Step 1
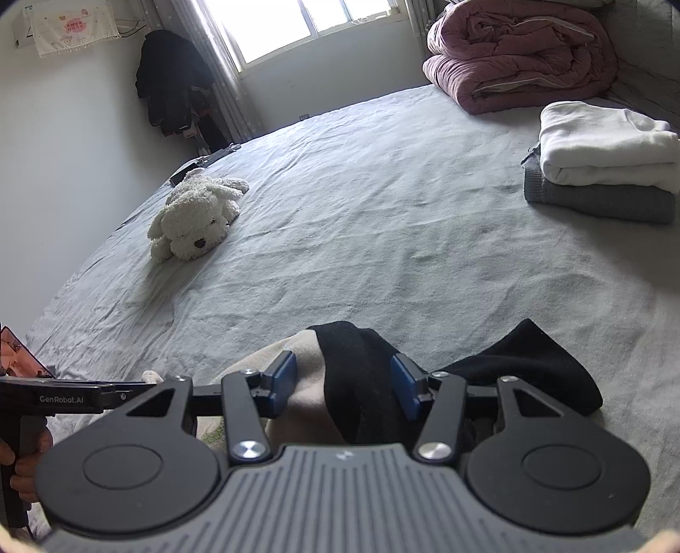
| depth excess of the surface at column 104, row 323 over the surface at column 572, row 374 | 13.0 inches |
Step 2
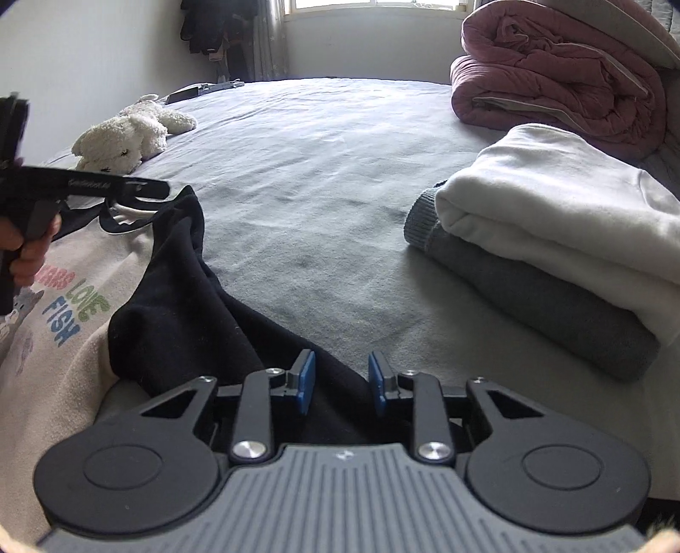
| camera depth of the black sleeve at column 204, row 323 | 5.8 inches |
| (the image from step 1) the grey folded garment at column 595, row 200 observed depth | 9.8 inches |
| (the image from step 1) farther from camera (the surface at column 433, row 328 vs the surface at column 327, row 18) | The surface at column 327, row 18 |
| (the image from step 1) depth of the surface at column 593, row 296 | 7.8 inches |
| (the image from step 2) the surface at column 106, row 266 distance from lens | 9.1 inches |
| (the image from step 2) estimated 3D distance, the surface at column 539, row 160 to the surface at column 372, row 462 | 8.7 inches |
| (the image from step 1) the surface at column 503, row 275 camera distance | 10.0 inches |
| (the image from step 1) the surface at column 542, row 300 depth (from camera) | 8.6 inches |
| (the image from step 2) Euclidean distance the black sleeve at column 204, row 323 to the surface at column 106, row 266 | 6.8 inches |
